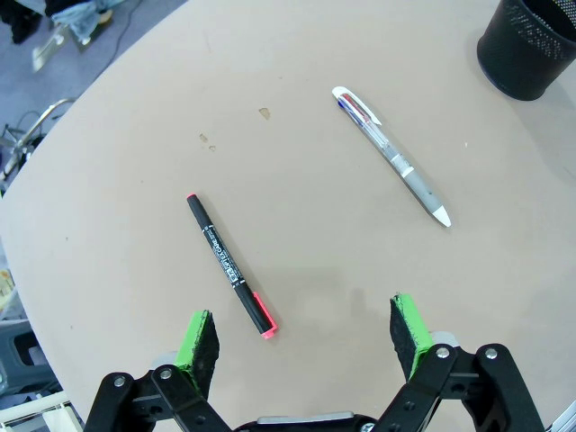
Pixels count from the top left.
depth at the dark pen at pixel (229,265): 248 mm
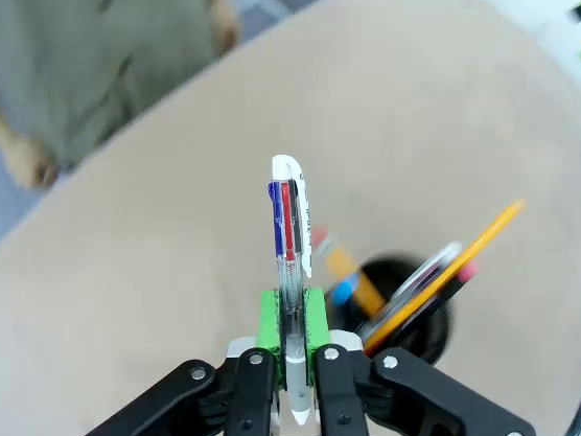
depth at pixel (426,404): 84 mm
